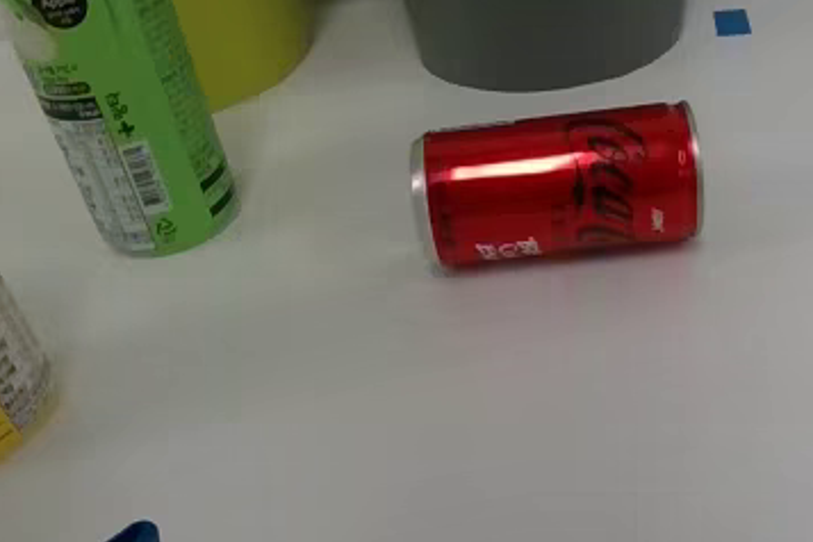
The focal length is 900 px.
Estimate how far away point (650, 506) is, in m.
0.25
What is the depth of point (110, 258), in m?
0.40
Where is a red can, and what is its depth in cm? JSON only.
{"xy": [554, 185], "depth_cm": 32.2}
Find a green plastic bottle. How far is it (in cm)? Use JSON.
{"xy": [94, 17], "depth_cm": 32.8}
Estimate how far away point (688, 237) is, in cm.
35.1
